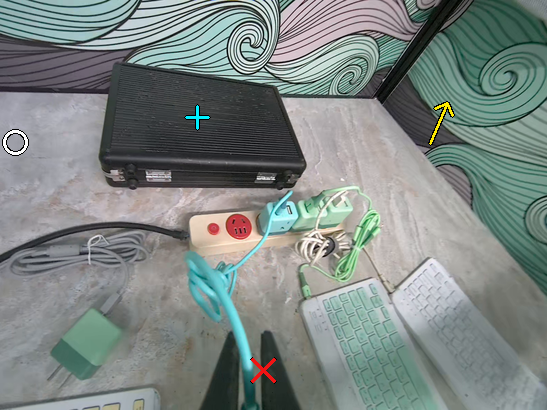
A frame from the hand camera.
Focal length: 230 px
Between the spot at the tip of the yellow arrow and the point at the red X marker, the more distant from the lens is the spot at the tip of the yellow arrow.
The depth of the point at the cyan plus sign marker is 0.351 metres.
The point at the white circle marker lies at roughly 0.290 metres from the camera.
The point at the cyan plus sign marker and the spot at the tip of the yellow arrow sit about 0.665 metres from each other.
